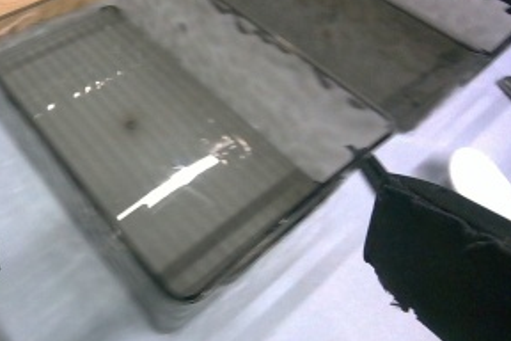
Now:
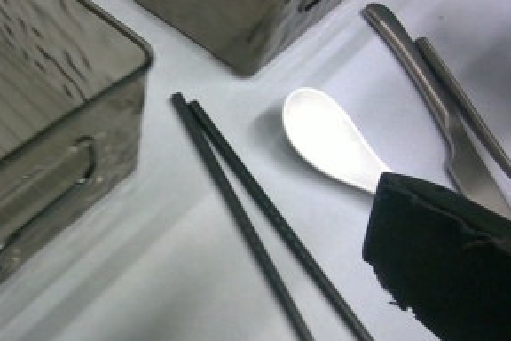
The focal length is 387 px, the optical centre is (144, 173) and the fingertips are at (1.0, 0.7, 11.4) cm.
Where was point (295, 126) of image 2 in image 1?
[461, 180]
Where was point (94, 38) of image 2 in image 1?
[328, 104]
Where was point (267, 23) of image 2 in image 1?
[439, 94]
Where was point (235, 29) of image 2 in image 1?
[402, 93]
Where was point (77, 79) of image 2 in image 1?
[286, 126]
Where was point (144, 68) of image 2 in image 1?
[385, 138]
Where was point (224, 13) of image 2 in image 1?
[396, 81]
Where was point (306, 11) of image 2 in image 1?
[463, 84]
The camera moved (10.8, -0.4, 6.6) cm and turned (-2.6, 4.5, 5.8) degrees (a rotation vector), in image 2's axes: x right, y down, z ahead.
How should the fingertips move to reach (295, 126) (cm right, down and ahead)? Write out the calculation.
Same point in image 1: (461, 180)
Lens distortion: small
Corrected for the turn = (461, 180) rotated by (2.6, -4.5, -5.8) degrees = (412, 134)
Disparity in x = 412 - 295 = 117 px
Pixels from centre = 412 - 144 = 268 px
Depth = (focal length × move right - pixels from centre × move ahead) / disparity = (387 × 10.8 - 268 × 6.6) / 117 = (4179.6 - 1768.8) / 117 = 2410.8 / 117 = 20.6 cm
Right of the camera = (x - centre x) × depth / focal length = (295 - 144) × 20.6 / 387 = 8.0 cm
Down from the camera = (y - centre y) × depth / focal length = (126 - 173) × 20.6 / 387 = -2.5 cm
Offset = (right, down, depth) - fingertips = (8.0, -2.5, 20.6) - (1.0, 0.7, 11.4) = (7.0, -3.2, 9.2) cm
Would closing now pinch that exact spot? no
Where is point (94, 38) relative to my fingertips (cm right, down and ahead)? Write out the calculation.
Same point in image 1: (328, 104)
Lens distortion: small
Corrected for the turn = (328, 104) rotated by (2.6, -4.5, -5.8) degrees = (285, 72)
Disparity in x = 285 - 94 = 191 px
Pixels from centre = 285 - 144 = 141 px
Depth = (focal length × move right - pixels from centre × move ahead) / disparity = (387 × 10.8 - 141 × 6.6) / 191 = (4179.6 - 930.6) / 191 = 3249 / 191 = 17.0 cm
Right of the camera = (x - centre x) × depth / focal length = (94 - 144) × 17.0 / 387 = -2.2 cm
Down from the camera = (y - centre y) × depth / focal length = (38 - 173) × 17.0 / 387 = -5.9 cm
Offset = (right, down, depth) - fingertips = (-2.2, -5.9, 17.0) - (1.0, 0.7, 11.4) = (-3.2, -6.6, 5.6) cm
Would closing now pinch that exact spot? no
